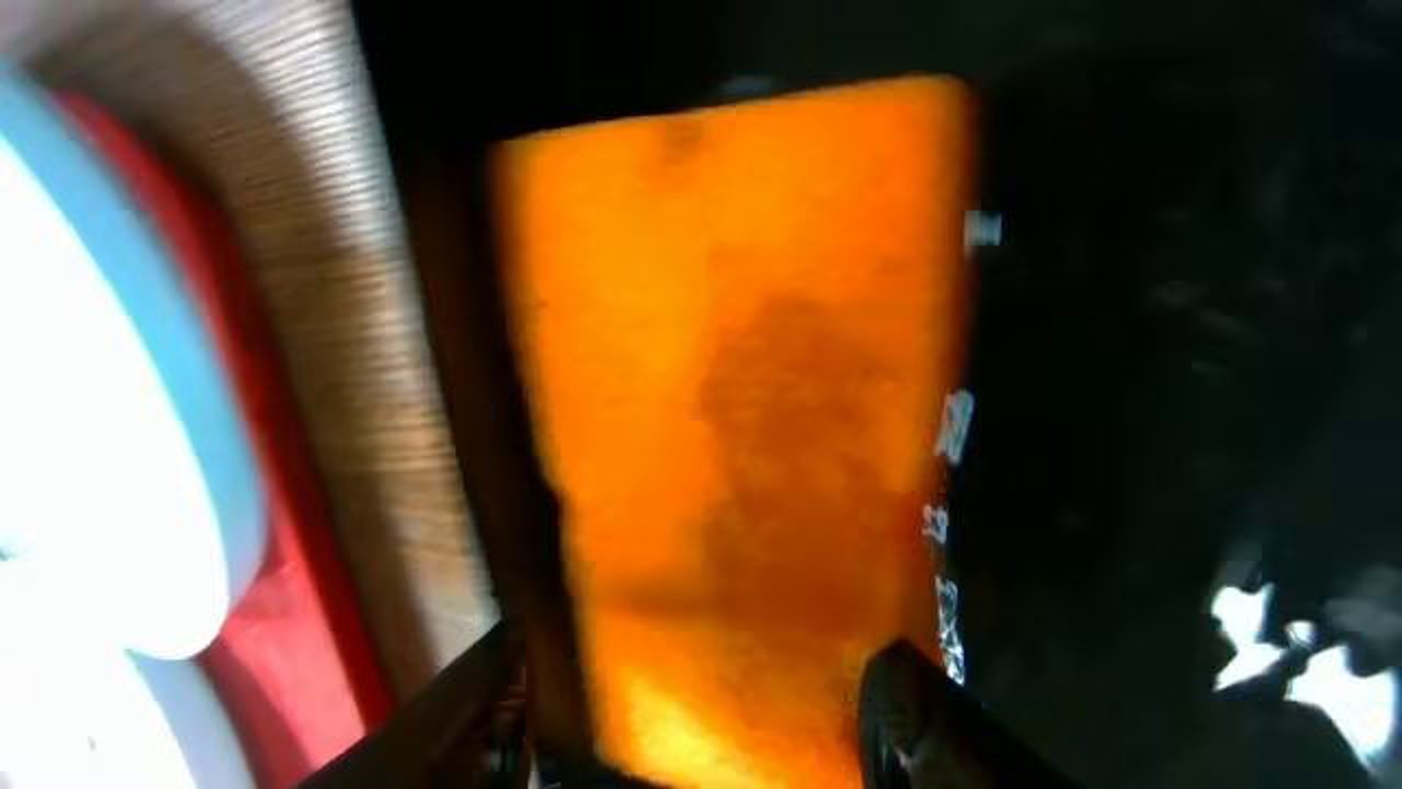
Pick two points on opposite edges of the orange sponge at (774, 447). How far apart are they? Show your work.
True size ≈ 4.9 cm
Endpoints: (549, 479), (937, 425)
Size in the image = √((937 − 549)² + (479 − 425)²) = 392 px
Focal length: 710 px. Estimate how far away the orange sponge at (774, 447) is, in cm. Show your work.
Distance = focal length × true size / size in the image = 710 × 4.9 / 392 = 8.9 cm
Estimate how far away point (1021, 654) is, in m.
0.105
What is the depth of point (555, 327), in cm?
8.8
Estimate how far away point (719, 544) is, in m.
0.089
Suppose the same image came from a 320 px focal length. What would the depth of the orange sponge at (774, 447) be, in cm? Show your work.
Distance = focal length × true size / size in the image = 320 × 4.9 / 392 = 4.0 cm
